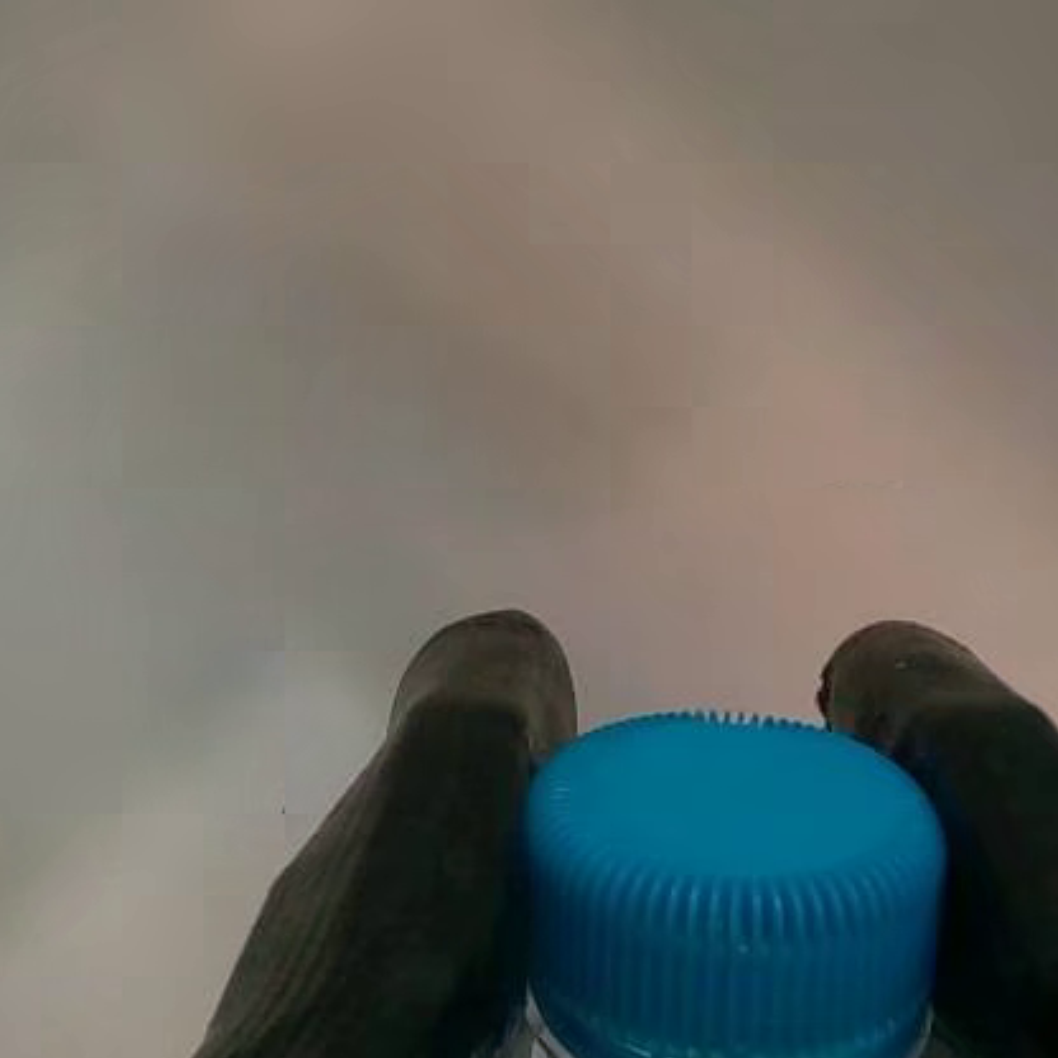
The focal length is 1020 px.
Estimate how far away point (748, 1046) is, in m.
0.062
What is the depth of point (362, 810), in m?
0.065
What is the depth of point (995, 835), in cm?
6.4
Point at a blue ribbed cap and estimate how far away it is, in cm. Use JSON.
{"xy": [738, 871], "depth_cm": 6.3}
